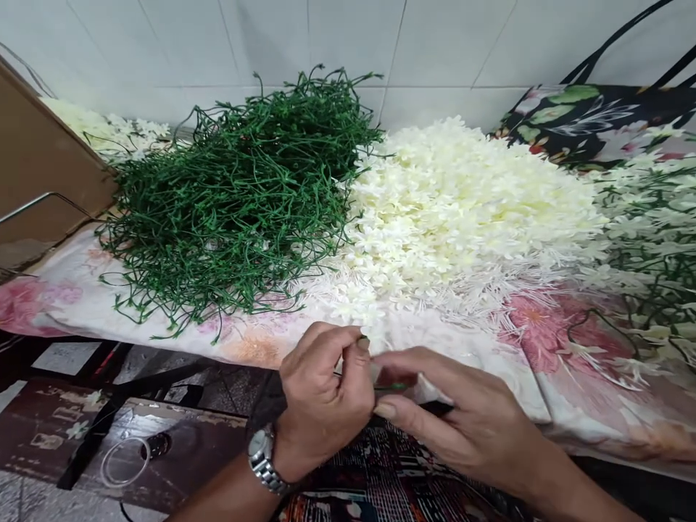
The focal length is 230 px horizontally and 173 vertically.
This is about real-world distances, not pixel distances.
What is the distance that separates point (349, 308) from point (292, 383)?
0.127m

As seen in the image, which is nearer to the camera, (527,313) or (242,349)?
(242,349)

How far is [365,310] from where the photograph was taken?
257 mm

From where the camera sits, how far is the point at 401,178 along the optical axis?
330mm

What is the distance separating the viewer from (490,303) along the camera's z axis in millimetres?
276

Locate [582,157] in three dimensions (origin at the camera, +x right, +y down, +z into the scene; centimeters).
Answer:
(37.5, -22.5, 44.9)

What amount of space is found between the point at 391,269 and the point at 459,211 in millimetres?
111

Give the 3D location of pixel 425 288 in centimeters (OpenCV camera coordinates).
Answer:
(8.4, 4.1, 27.7)

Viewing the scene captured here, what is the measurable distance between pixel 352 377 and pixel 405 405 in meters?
0.036

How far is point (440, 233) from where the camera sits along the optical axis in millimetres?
297

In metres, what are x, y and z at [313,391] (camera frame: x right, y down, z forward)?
(-0.021, 0.103, 0.135)

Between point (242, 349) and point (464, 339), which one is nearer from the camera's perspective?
point (242, 349)

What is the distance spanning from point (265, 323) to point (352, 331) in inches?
5.00

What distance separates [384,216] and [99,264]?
1.316 feet

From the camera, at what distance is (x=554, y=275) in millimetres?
308

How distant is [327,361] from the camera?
14.6 centimetres

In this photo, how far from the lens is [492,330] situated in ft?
0.897

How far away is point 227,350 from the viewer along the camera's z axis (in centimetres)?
22.4

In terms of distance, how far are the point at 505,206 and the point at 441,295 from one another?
143 mm

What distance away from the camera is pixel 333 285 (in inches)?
10.93
